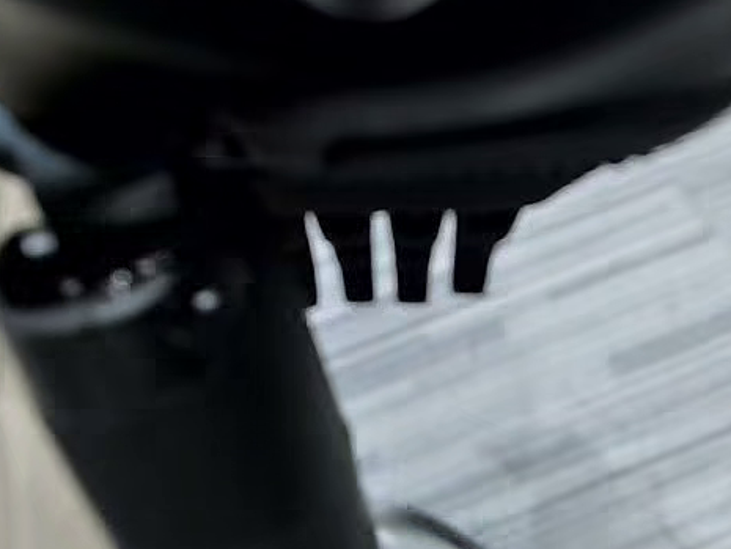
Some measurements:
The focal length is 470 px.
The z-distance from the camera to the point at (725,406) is 0.548 meters.
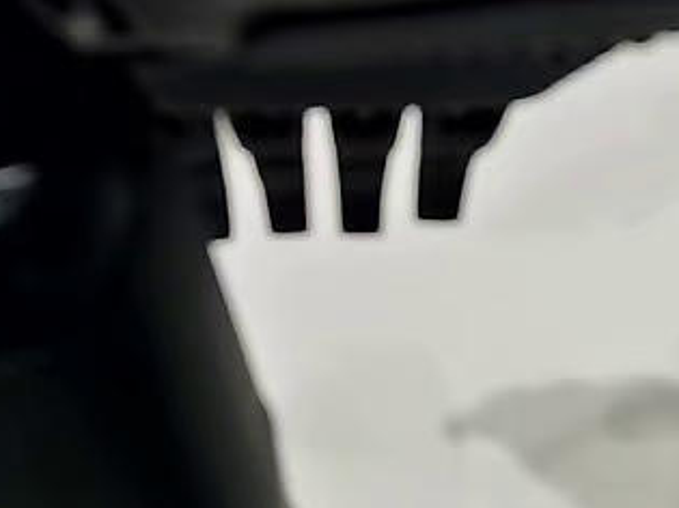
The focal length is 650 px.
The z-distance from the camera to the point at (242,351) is 0.093 meters.
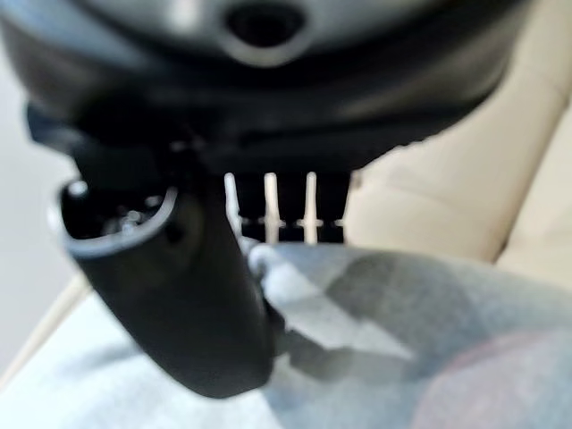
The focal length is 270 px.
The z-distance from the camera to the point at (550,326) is 0.116 meters.
